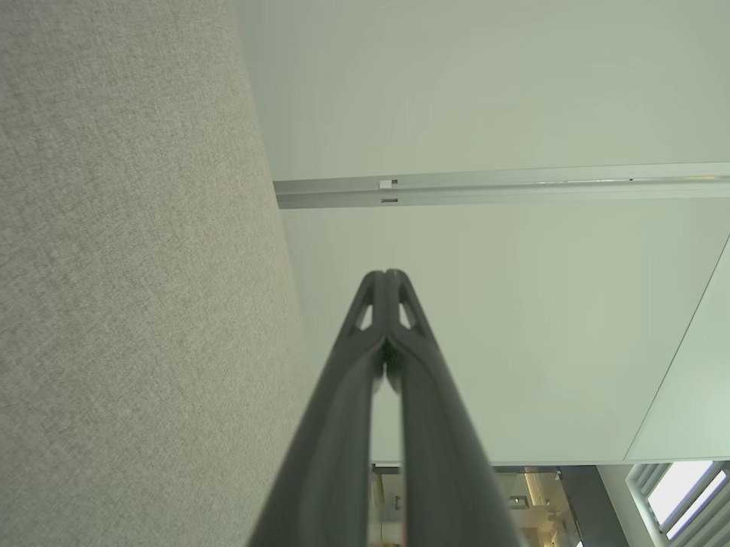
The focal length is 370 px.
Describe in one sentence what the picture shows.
A dark gripper points into an indoor space, with a speckled grey-beige textured surface on the left and large smooth pale panels on the right.
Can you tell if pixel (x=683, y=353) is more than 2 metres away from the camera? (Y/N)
N.
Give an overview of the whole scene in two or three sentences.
The view appears tilted, with a dark two-fingered gripper rising from the bottom edge in front of a speckled grey-beige surface and big pale panels. A metallic strip with small slots runs between two of the panels. At the lower right, part of a room beyond can be seen, along with a bright light.
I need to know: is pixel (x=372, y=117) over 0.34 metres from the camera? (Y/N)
Y.
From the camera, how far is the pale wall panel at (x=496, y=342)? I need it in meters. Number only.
0.921
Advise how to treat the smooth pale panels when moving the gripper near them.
Move slowly and keep the fingertips clear of the panels so they don't get scratched.
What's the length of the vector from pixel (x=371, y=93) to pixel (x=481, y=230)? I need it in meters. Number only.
0.353
